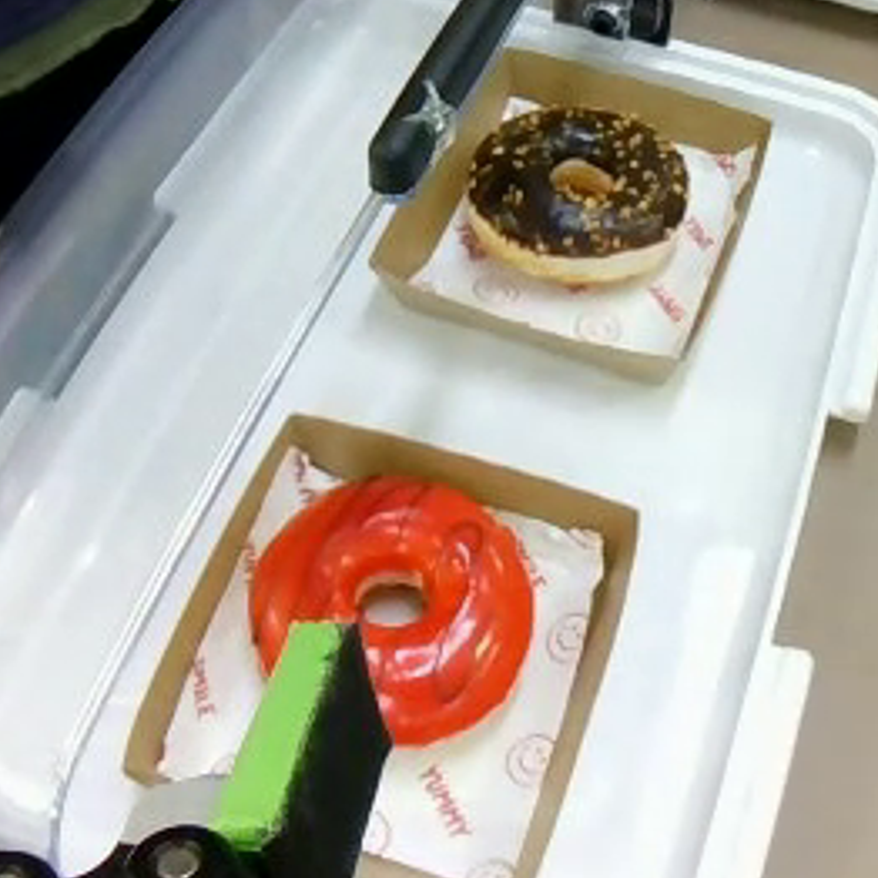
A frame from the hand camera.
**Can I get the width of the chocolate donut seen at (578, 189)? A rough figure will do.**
9 centimetres

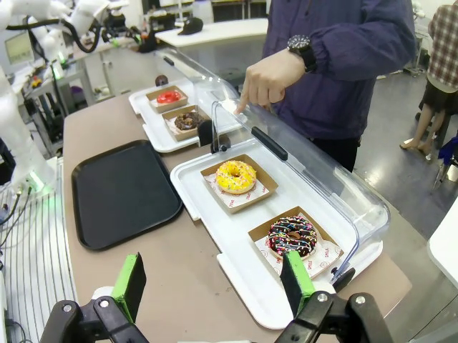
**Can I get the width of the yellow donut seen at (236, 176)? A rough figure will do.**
9 centimetres

